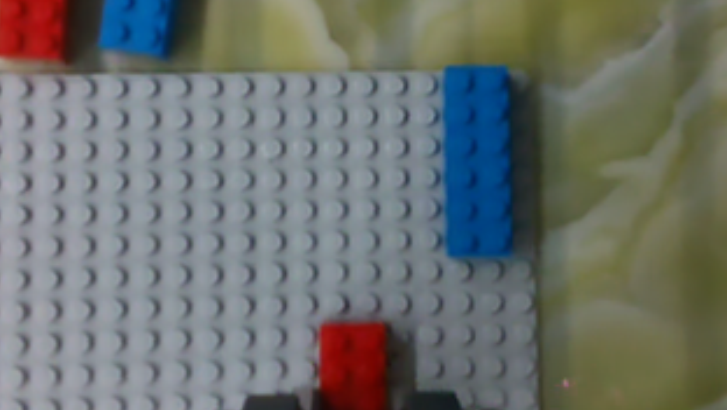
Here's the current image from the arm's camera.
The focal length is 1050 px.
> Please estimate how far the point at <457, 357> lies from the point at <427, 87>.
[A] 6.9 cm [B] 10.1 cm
A
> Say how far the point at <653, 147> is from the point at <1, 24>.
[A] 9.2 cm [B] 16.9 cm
B
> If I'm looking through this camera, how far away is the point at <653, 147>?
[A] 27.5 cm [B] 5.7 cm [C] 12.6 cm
A
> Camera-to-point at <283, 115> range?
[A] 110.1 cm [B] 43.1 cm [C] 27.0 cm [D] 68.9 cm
C
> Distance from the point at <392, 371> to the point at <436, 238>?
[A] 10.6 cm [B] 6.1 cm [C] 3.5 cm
C
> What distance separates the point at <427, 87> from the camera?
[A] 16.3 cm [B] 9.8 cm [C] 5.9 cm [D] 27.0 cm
D
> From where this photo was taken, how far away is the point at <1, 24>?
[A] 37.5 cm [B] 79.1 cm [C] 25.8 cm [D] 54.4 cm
C
